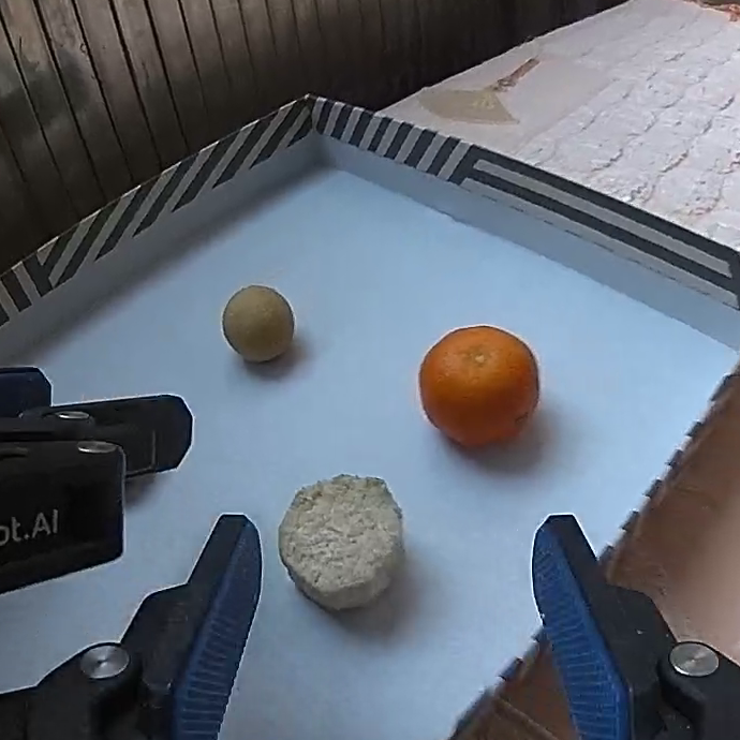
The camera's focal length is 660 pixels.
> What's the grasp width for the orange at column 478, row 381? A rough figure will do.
3 cm
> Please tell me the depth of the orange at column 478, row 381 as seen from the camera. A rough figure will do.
17 cm
